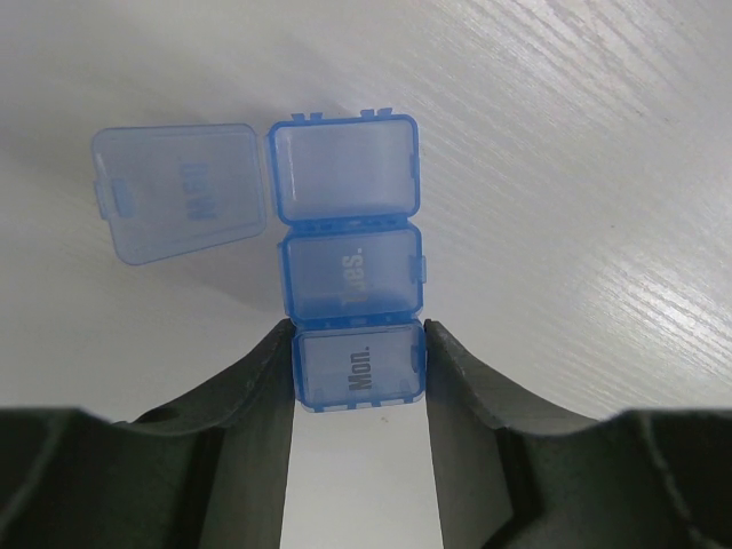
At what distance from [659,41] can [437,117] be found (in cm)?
7.2

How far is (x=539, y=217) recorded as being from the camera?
0.160 meters

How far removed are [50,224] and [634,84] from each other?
0.198 meters

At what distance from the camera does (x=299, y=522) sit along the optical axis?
9.7cm

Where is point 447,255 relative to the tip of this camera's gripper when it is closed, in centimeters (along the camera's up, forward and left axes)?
(2.6, 1.5, -3.0)

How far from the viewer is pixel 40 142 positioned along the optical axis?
0.454ft

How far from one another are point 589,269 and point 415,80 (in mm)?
96

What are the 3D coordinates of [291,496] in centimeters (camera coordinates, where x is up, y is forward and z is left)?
(-4.3, 8.8, 1.6)

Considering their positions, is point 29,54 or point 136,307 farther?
point 136,307

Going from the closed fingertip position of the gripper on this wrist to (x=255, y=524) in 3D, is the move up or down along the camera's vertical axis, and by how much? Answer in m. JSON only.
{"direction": "down", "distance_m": 0.020}

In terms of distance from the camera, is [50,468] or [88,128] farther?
[88,128]

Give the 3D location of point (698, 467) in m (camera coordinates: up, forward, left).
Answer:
(-0.014, 0.032, -0.024)

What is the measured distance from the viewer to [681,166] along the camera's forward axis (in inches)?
6.11

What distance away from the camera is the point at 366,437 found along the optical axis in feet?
0.654

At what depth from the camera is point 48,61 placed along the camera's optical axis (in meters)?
0.129

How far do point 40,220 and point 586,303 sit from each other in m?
0.201

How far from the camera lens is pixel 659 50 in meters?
0.139

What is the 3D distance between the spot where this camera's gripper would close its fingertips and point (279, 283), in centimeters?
3.8

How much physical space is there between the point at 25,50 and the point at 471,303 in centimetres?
16.4

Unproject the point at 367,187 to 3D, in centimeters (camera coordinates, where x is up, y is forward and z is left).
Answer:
(2.5, 12.1, 0.1)

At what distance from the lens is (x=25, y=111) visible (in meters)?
0.134

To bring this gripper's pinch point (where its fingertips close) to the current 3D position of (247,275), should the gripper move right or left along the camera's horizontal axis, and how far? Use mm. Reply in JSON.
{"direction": "left", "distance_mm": 42}

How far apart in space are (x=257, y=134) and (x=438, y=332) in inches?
3.28

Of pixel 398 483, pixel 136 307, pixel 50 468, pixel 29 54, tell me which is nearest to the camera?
pixel 50 468

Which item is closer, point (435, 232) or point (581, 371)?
point (435, 232)

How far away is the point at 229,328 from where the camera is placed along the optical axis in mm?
171

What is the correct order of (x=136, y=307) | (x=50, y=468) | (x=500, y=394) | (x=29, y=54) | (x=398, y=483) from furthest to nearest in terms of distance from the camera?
(x=398, y=483) > (x=136, y=307) > (x=29, y=54) > (x=500, y=394) > (x=50, y=468)
